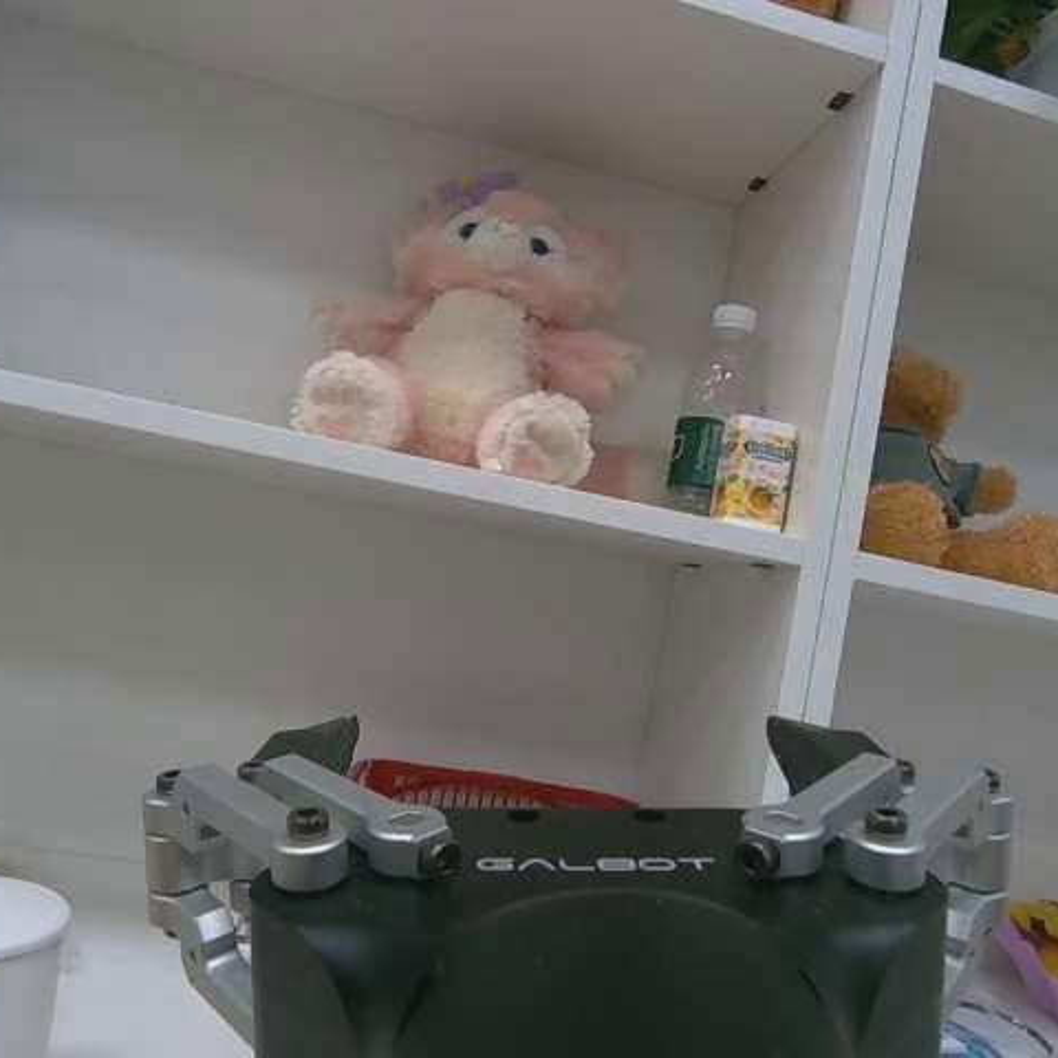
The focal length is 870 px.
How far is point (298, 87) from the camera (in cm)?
73.6
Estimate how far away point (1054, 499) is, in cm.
86.3
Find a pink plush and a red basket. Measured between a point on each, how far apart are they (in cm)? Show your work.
Pink plush: pixel (477, 369), depth ≈ 62.2 cm
Red basket: pixel (413, 783), depth ≈ 72.9 cm
Offset in the image plane ≈ 33.5 cm
Depth offset = 72.9 - 62.2 = 10.7 cm
Distance = sqrt(offset in the image plane^2 + depth offset^2) = sqrt(33.5^2 + 10.7^2) = 35.2 cm
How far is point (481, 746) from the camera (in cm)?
75.8
